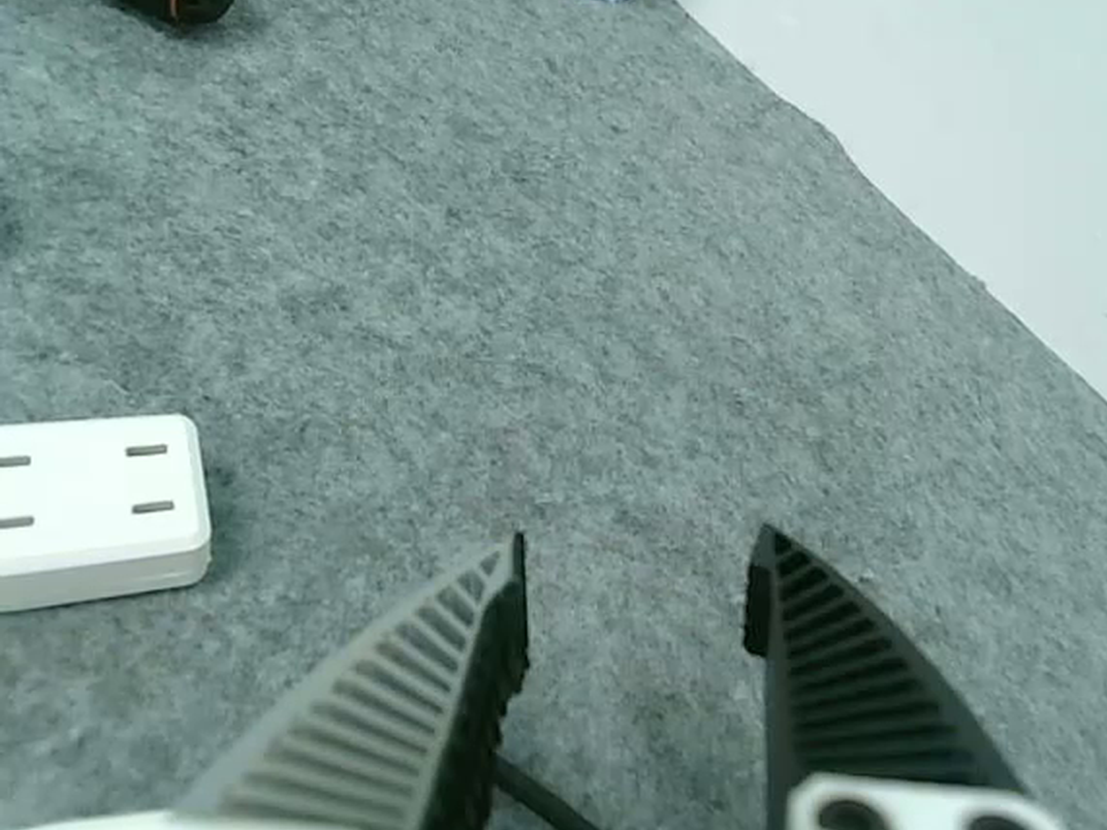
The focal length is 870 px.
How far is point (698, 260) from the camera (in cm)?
32.9
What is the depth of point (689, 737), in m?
0.217
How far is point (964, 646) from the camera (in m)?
0.288
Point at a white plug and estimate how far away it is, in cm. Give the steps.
Location: (105, 516)
Edge pixels: (96, 419), (107, 595)
Apparent size = sqrt((107 - 96)^2 + (595 - 419)^2) = 176 px
Actual size: about 3.3 cm
Depth = focal length * actual size / apparent size = 870 * 3.3 / 176 = 16.3 cm
